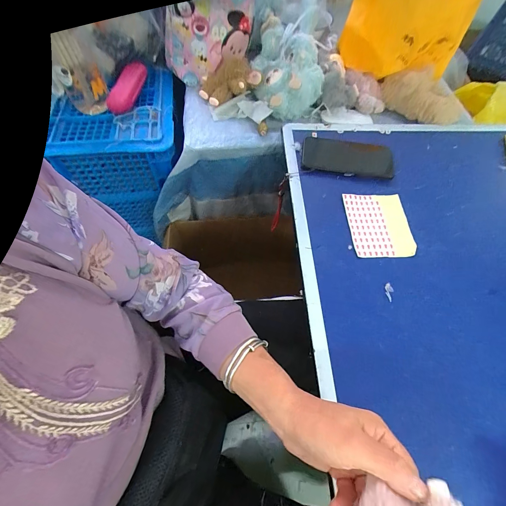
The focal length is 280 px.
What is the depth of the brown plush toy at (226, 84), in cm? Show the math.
Opposite edges: (245, 58), (204, 100)
Physical size ~ 12.8 cm
Size in pixels = sqrt((245 - 204)**2 + (100 - 58)**2) = 59 px
Depth = focal length * physical size / size in pixels = 280 * 12.8 / 59 = 60.7 cm
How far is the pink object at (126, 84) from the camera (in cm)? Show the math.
Opposite edges: (142, 63), (112, 113)
Physical size ~ 12.7 cm
Size in pixels = sqrt((142 - 112)**2 + (113 - 63)**2) = 58 px
Depth = focal length * physical size / size in pixels = 280 * 12.7 / 58 = 61.3 cm
